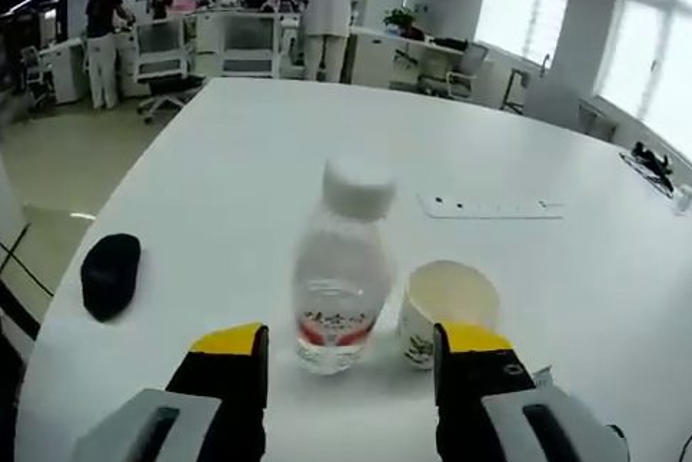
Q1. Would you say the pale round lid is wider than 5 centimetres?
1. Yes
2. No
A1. 2.

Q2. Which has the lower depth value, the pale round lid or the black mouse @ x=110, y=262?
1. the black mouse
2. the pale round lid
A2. 2.

